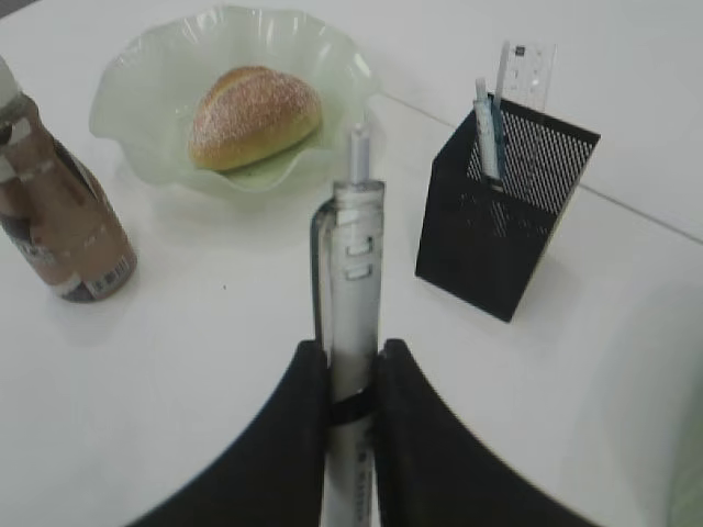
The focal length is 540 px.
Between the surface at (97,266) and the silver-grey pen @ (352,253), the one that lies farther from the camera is the surface at (97,266).
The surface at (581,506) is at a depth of 29 cm.
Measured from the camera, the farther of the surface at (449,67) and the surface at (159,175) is the surface at (449,67).
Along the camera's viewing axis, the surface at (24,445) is 31 cm out.
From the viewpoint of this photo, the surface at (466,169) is 34 cm away.
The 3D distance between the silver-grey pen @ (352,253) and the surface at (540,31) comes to 53 cm.
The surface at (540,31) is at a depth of 55 cm.
